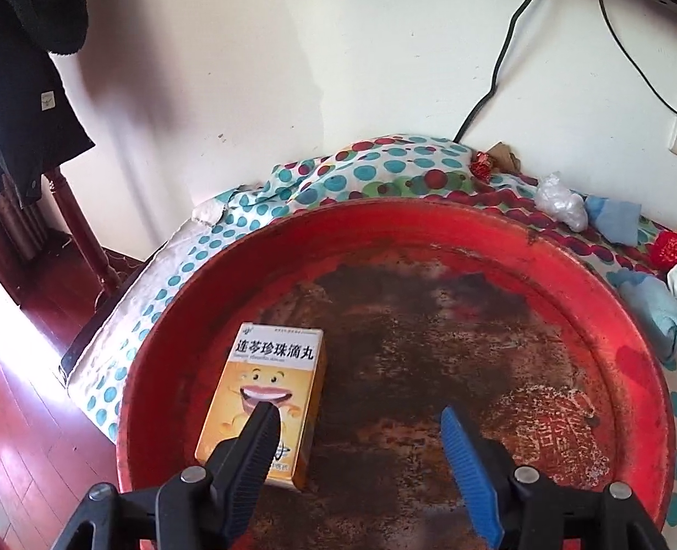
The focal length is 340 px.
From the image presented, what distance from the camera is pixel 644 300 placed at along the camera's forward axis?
0.188 meters

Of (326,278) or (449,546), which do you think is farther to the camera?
(326,278)

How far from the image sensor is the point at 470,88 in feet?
1.214

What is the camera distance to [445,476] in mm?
145

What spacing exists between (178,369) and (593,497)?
0.222 meters

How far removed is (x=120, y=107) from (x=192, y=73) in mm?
325

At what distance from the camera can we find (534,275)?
0.242 meters

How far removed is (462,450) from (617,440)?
0.159 m

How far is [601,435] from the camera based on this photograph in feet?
0.470

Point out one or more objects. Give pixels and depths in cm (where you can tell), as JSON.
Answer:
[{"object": "red tray", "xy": [640, 378], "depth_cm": 14.2}, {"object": "box", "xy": [266, 394]}]

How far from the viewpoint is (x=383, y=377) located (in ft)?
0.640

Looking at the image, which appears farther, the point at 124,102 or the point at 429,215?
the point at 124,102

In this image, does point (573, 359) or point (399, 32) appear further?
point (399, 32)

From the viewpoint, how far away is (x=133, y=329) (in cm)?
43.9

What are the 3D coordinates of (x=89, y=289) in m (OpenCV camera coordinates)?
(-1.152, 0.023, 1.251)

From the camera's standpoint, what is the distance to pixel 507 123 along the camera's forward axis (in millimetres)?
375

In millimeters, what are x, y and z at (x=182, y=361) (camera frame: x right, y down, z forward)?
(-104, 54, 201)

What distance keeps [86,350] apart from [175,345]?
36.6 centimetres
